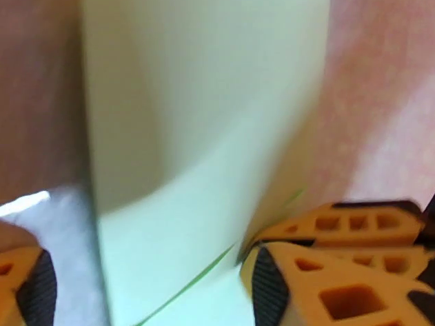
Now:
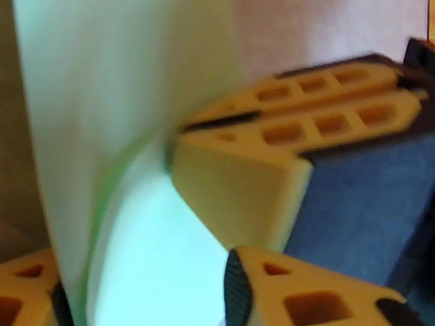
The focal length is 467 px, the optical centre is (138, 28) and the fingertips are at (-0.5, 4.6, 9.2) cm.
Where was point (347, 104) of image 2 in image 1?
[378, 249]
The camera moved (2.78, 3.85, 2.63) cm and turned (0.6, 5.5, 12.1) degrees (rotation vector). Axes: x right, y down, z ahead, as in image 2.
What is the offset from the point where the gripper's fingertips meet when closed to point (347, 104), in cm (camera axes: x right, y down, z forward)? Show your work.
In image 1: (378, 249)
Lens distortion: too large to triangulate
Depth ~ 10.5 cm
Right of the camera ~ 5.1 cm
Down from the camera ~ 1.9 cm
From the fingertips = (right, down, depth) - fingertips = (5.1, 1.9, 10.5) - (-0.5, 4.6, 9.2) = (5.6, -2.7, 1.3) cm
If I closed now, would that point be between the fingertips? no
